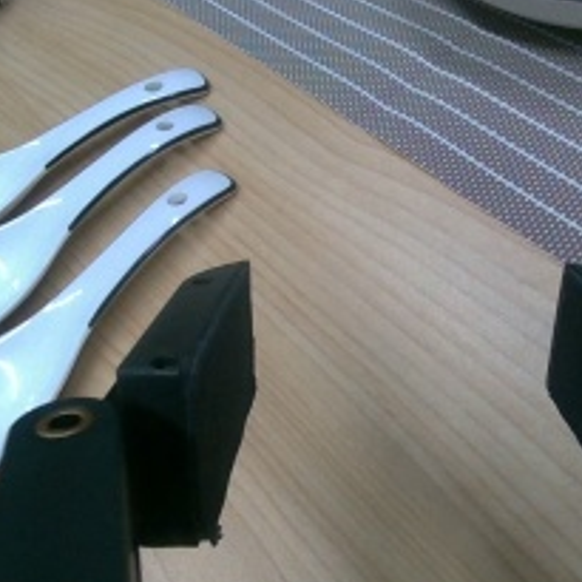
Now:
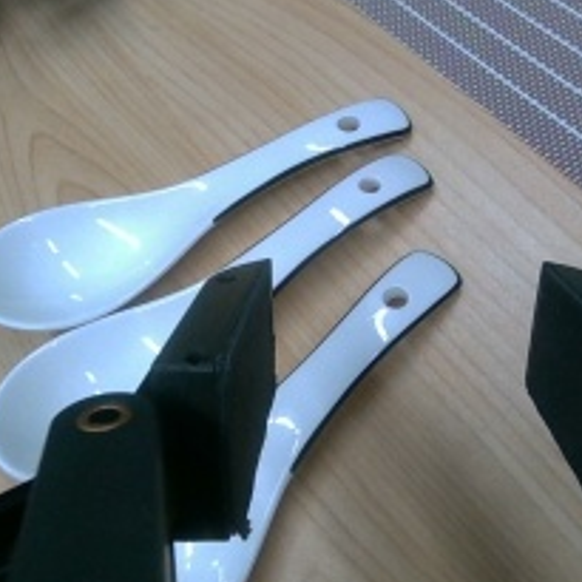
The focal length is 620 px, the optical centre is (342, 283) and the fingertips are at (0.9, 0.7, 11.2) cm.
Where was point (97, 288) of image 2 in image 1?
out of view
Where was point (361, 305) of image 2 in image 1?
[152, 207]
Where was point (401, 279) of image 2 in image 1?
[185, 187]
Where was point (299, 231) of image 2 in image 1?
[108, 163]
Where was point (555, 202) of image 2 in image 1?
[313, 124]
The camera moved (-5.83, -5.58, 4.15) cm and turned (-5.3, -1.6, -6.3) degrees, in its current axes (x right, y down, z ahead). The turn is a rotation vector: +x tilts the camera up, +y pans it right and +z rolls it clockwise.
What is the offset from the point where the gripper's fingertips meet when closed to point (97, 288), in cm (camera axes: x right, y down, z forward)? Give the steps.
Match in image 1: out of view, so can't triangulate
Estimated depth ≈ 17.4 cm
Right of the camera = (x - centre x) * depth / focal length = (97 - 342) * 17.4 / 620 = -6.9 cm
Down from the camera = (y - centre y) * depth / focal length = (288 - 283) * 17.4 / 620 = 0.1 cm
From the fingertips = (right, down, depth) - fingertips = (-6.9, 0.1, 17.4) - (0.9, 0.7, 11.2) = (-7.8, -0.6, 6.2) cm
Between the fingers? no
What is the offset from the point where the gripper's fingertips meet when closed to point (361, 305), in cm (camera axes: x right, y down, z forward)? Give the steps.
Match in image 1: (152, 207)
Lens distortion: small
With the camera's turn undone = (152, 207) rotated by (5.3, 1.6, 6.3) degrees = (180, 129)
Disparity in x = 180 - 361 = -181 px
Pixels from centre = 180 - 342 = -162 px
Depth = (focal length * move right - pixels from centre * move ahead) / disparity = (620 * (-5.83) - (-162) * 4.15) / (-181) = (-3614.6 - (-672.3)) / (-181) = -2942.3 / (-181) = 16.3 cm
Right of the camera = (x - centre x) * depth / focal length = (361 - 342) * 16.3 / 620 = 0.5 cm
Down from the camera = (y - centre y) * depth / focal length = (305 - 283) * 16.3 / 620 = 0.6 cm
From the fingertips = (right, down, depth) - fingertips = (0.5, 0.6, 16.3) - (0.9, 0.7, 11.2) = (-0.4, -0.1, 5.1) cm
Between the fingers? no
